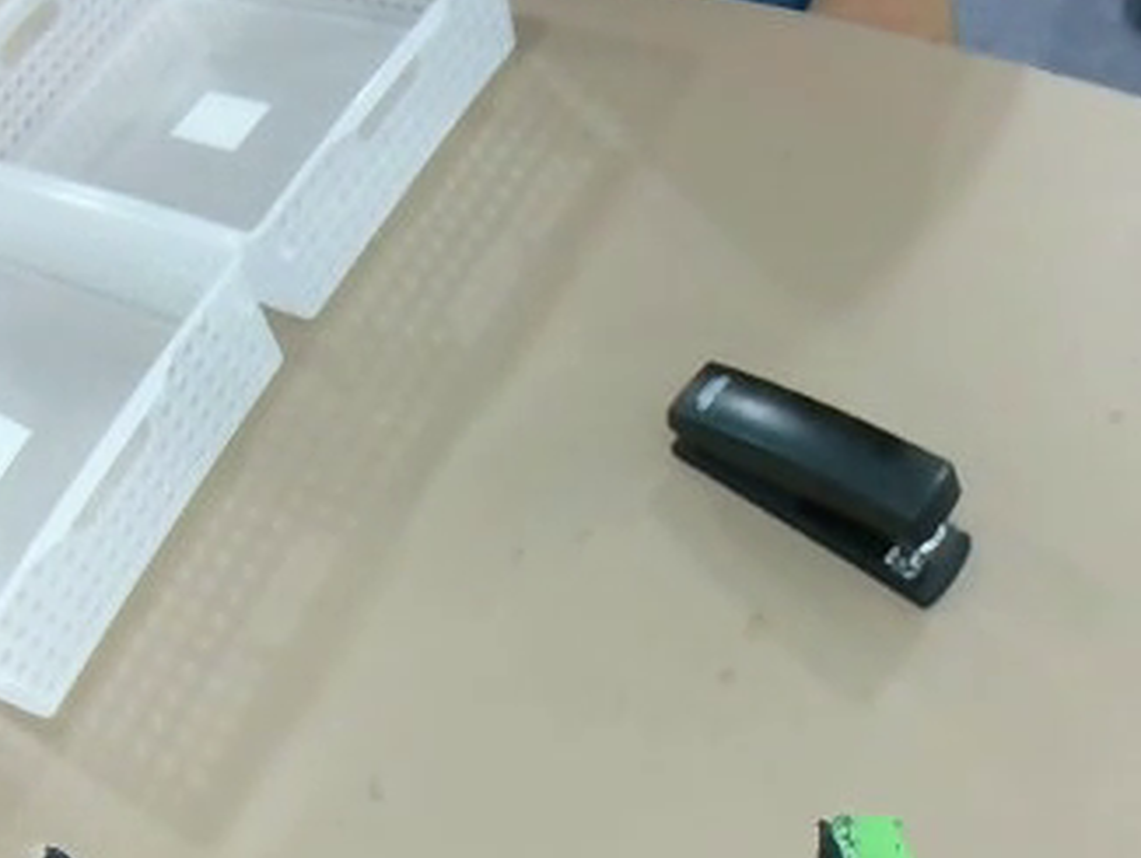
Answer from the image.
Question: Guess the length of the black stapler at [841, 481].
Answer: Approximately 4.6 inches.

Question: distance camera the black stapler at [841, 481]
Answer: Looks like 16.6 inches.

